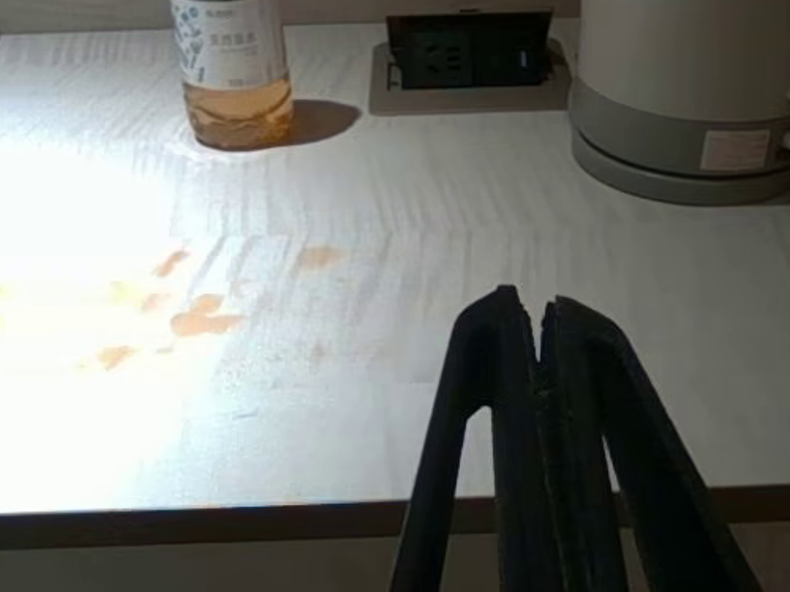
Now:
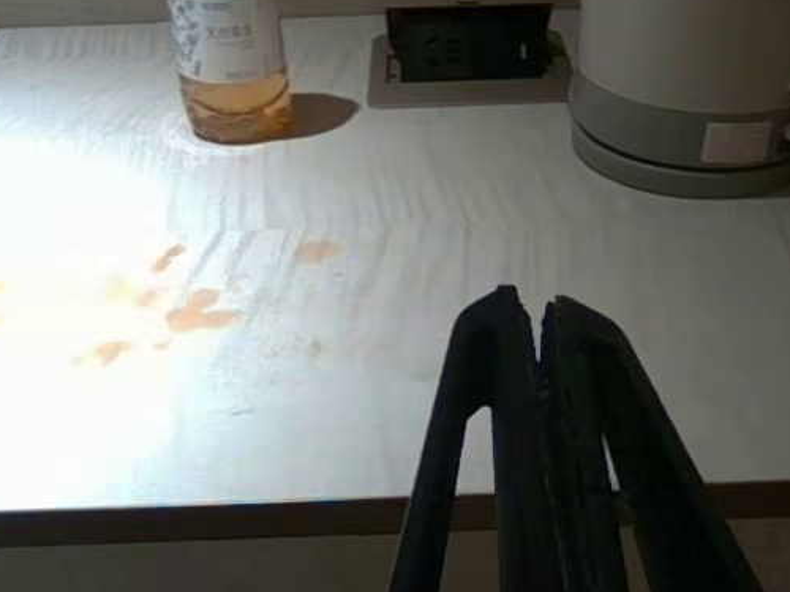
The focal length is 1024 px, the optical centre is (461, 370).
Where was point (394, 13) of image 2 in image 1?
[395, 21]
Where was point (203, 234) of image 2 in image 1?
[205, 239]
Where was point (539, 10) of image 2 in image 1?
[539, 18]
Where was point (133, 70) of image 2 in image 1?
[135, 76]
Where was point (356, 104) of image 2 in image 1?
[358, 111]
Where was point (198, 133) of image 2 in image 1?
[200, 139]
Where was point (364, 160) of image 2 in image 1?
[365, 166]
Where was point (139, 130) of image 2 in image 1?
[142, 136]
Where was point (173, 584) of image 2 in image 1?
[177, 587]
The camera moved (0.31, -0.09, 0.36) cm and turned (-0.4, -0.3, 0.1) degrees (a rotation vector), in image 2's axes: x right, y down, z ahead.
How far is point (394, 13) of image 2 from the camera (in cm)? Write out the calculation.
Same point in image 1: (395, 21)
Lens distortion: small
With the camera's turn undone = (395, 21) rotated by (0.4, 0.3, -0.1) degrees = (400, 13)
Parallax in x = 400 − 394 = 6 px, too small to triangulate
Depth ≈ 67.9 cm
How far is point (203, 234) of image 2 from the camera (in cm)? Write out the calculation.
Same point in image 1: (205, 239)
Lens distortion: small
With the camera's turn undone = (205, 239) rotated by (0.4, 0.3, -0.1) degrees = (210, 232)
Parallax in x = 210 − 203 = 7 px, too small to triangulate
Depth ≈ 52.4 cm
